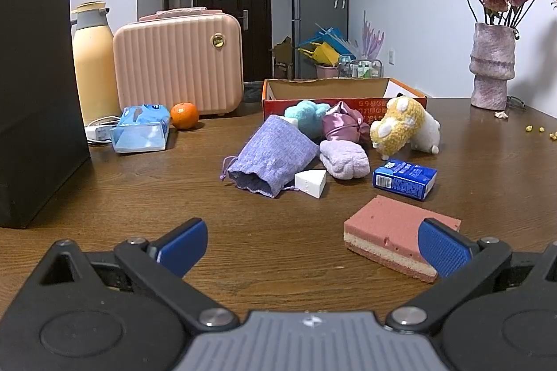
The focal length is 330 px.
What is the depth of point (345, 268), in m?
0.293
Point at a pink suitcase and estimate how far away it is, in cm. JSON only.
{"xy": [183, 59], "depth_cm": 67.8}
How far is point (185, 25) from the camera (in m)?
0.652
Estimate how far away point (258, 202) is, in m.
0.404
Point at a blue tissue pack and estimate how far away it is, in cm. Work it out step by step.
Pixel: (405, 178)
Endpoints: (374, 171), (432, 186)
Span in the image = √((432 − 374)² + (186 − 171)²) = 60 px
Physical span ≈ 7.9 cm
Depth = focal length × physical span / span in the image = 330 × 7.9 / 60 = 43.5 cm
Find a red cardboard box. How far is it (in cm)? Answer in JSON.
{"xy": [274, 102], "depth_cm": 60.3}
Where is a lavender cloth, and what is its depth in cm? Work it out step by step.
Pixel: (277, 152)
Endpoints: (248, 141), (293, 180)
Span in the image = √((293 − 248)² + (180 − 141)²) = 60 px
Physical span ≈ 8.4 cm
Depth = focal length × physical span / span in the image = 330 × 8.4 / 60 = 46.2 cm
